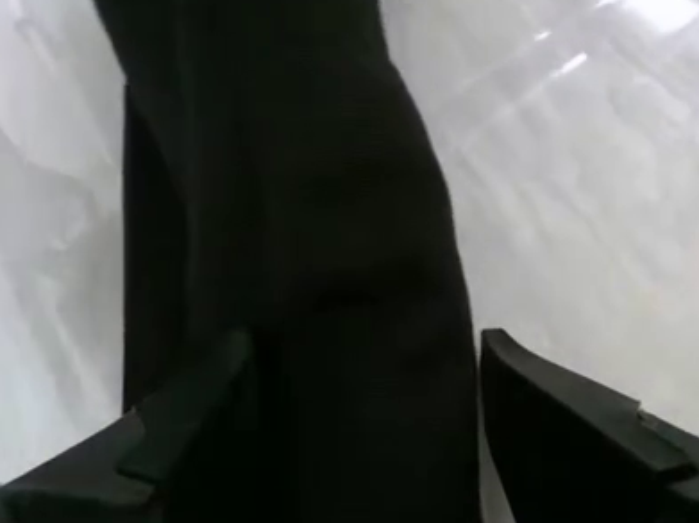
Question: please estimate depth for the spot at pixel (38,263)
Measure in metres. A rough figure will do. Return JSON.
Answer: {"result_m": 0.13}

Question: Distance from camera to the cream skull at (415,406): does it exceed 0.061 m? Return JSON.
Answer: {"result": null}

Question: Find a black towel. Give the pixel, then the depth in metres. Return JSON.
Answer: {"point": [313, 215], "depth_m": 0.13}

